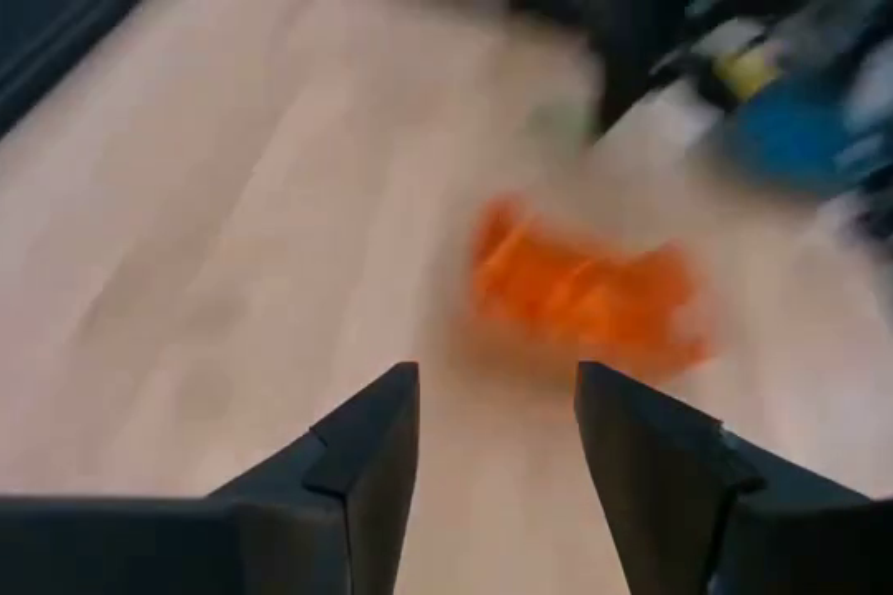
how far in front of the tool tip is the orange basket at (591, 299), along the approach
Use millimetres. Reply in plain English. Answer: Estimated 227 mm.
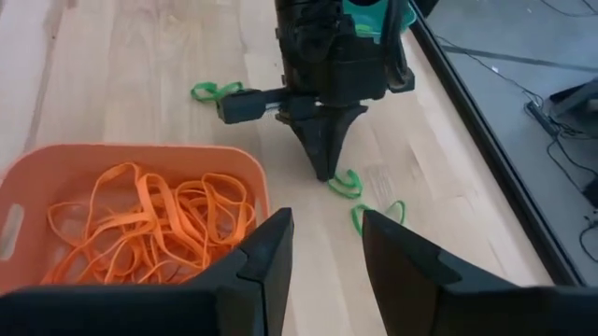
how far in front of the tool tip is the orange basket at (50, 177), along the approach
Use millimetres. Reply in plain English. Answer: Estimated 88 mm.
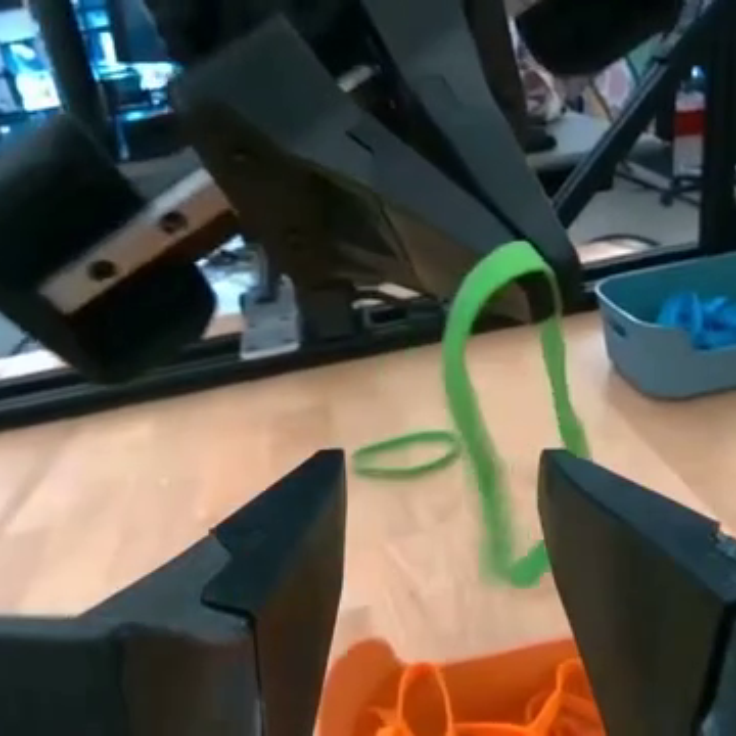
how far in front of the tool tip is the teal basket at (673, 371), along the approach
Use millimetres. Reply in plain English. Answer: Estimated 308 mm.
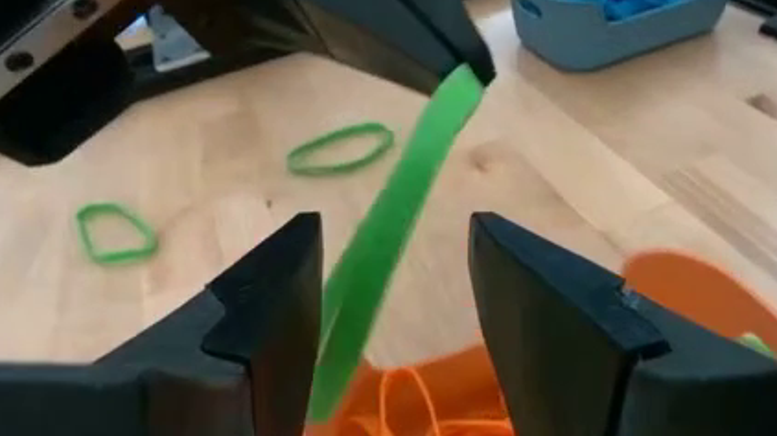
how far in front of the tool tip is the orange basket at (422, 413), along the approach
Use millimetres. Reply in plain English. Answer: Estimated 65 mm.
